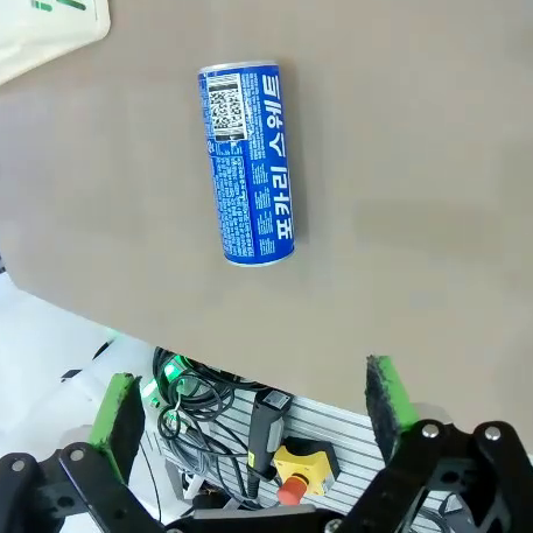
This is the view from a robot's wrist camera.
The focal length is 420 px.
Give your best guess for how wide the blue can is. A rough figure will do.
0.05 meters wide.
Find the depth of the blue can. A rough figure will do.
0.23 meters, roughly.
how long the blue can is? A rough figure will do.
That's around 0.12 meters.
